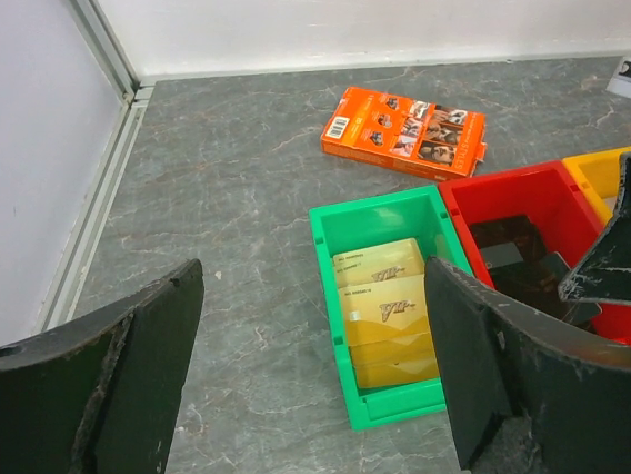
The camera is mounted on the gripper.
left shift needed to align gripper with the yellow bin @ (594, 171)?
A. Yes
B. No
B
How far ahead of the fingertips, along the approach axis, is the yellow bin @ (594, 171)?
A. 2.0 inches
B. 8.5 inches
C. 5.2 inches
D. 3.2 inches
B
